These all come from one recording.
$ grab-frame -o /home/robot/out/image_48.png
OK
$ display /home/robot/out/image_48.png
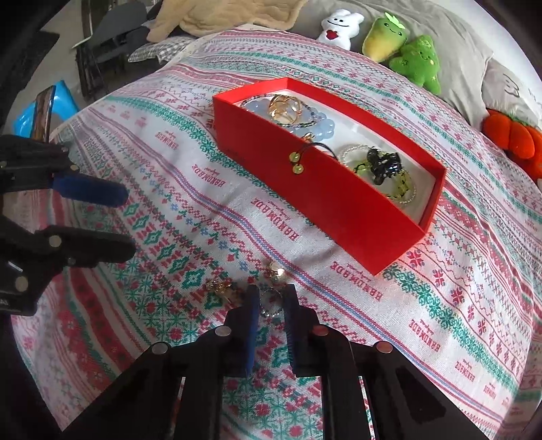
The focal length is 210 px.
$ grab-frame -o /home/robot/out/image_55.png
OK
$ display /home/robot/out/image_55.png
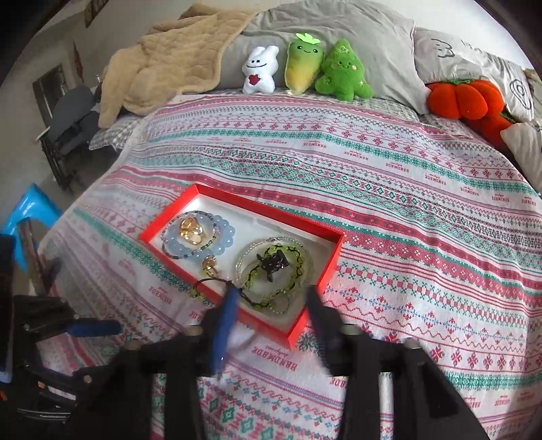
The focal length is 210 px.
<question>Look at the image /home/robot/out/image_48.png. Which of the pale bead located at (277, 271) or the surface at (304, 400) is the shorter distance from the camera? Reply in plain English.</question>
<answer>From the camera's viewpoint, the closer of the pale bead located at (277, 271) and the surface at (304, 400) is the surface at (304, 400).</answer>
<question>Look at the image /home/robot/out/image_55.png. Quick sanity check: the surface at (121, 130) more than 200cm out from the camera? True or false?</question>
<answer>false</answer>
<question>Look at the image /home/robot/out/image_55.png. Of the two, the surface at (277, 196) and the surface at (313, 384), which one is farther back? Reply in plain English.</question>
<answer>Between the surface at (277, 196) and the surface at (313, 384), the greater distance from the camera belongs to the surface at (277, 196).</answer>
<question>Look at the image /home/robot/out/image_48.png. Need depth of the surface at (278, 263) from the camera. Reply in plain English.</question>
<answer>The surface at (278, 263) lies at roughly 13.4cm from the camera.</answer>
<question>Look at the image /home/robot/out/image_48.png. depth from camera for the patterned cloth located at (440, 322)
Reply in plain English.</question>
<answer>Seen from the camera, the patterned cloth located at (440, 322) lies at a depth of 11.2cm.</answer>
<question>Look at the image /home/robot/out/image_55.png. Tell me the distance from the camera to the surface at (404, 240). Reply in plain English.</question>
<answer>From where the picture was taken, the surface at (404, 240) is about 20.1cm away.</answer>
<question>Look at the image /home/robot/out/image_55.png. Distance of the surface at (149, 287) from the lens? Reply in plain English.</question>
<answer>The z-distance from the camera to the surface at (149, 287) is 20.9cm.</answer>
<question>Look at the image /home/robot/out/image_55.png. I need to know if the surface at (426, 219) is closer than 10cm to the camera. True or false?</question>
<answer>false</answer>
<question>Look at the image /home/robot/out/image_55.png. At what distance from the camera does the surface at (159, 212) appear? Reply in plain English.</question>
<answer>The surface at (159, 212) appears at a camera distance of 26.7cm.</answer>
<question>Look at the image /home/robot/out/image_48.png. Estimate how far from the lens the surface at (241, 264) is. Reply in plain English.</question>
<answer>From the look of it, the surface at (241, 264) is 12.8cm from the camera.</answer>
